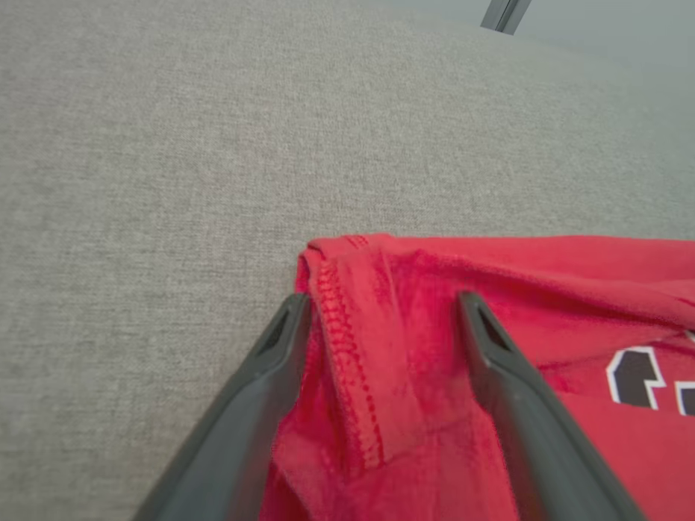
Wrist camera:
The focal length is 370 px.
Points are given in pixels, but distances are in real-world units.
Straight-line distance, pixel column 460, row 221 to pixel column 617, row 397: 3.8in.
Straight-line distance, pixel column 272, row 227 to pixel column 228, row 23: 6.2in.
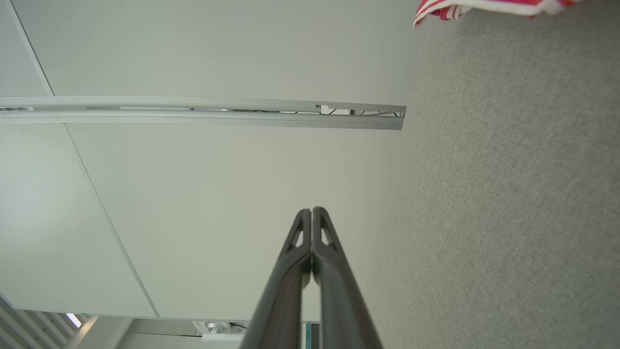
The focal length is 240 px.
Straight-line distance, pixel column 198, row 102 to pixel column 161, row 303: 40.1in.
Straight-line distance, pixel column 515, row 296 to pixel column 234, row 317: 50.6in.
